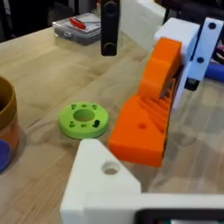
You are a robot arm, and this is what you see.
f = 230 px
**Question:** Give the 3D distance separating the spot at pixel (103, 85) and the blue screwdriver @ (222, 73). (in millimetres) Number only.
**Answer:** 323

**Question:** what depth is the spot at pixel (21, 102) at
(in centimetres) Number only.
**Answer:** 46.4

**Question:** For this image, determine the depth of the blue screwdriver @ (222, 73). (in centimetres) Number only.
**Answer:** 58.4

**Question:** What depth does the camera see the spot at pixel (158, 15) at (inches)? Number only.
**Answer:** 10.1

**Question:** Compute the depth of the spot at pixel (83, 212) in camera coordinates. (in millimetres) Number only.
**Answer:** 105

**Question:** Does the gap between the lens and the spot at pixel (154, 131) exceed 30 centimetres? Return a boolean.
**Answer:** False

